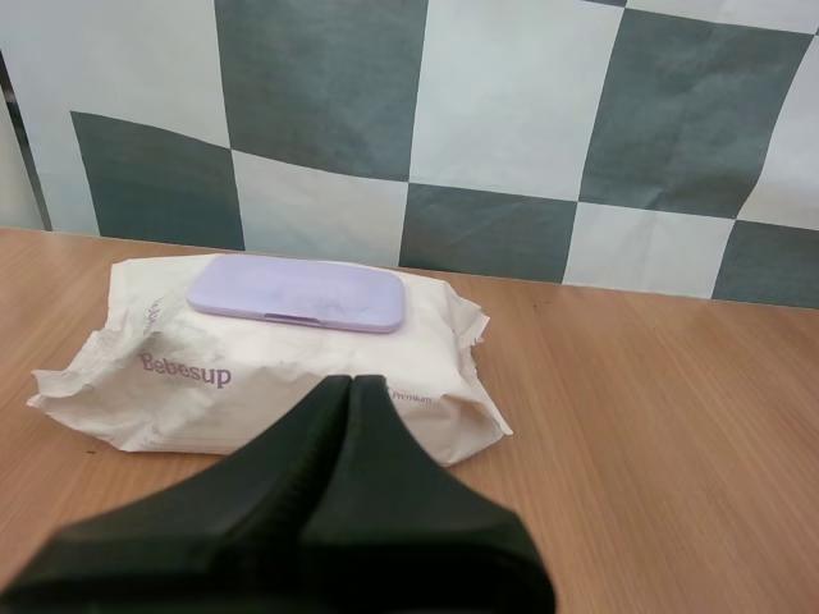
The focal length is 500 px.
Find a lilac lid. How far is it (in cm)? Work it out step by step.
Pixel: (297, 291)
Opposite edges: (196, 279), (404, 304)
Span in pixels = sqrt((404 - 196)^2 + (304 - 279)^2) = 209 px
Actual span ≈ 10.8 cm
Distance = focal length * actual span / span in pixels = 500 * 10.8 / 209 = 25.8 cm
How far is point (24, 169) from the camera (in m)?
0.424
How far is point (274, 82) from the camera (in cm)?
38.1
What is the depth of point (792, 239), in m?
0.460
